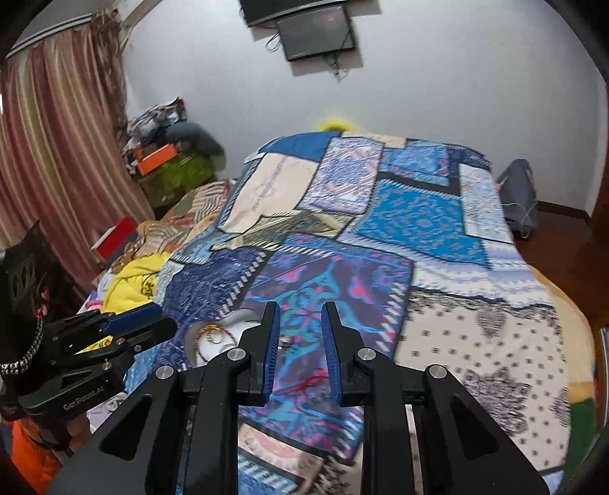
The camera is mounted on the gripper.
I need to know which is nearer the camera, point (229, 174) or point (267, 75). Point (267, 75)
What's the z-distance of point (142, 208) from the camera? Approximately 157.4 cm
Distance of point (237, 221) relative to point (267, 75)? Approximately 115.9 cm
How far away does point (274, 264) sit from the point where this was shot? Approximately 33.0 cm
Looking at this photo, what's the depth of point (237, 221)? Approximately 55.8 cm
